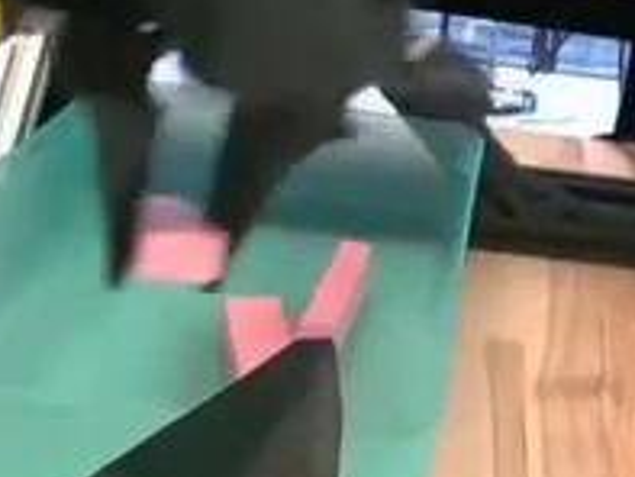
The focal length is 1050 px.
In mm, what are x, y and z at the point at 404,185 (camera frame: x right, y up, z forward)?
(44, 26, 508)

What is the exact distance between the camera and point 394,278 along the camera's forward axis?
1.630 feet

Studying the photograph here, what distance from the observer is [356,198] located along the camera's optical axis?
0.518 metres

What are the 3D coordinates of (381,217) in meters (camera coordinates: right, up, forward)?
(0.034, 0.011, 0.518)

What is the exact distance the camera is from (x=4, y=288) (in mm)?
448

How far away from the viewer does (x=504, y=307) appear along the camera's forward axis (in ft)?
1.591

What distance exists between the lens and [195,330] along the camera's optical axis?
453 mm

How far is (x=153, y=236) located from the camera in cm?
35.2

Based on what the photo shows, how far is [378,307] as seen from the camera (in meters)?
0.476

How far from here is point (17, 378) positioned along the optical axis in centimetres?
41.7

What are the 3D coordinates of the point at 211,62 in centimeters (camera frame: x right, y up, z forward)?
(-2.6, 4.6, 27.9)

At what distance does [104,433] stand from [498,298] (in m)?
0.242

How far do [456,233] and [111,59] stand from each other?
20.0 cm

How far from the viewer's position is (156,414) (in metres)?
0.294

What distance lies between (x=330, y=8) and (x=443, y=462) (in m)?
0.179
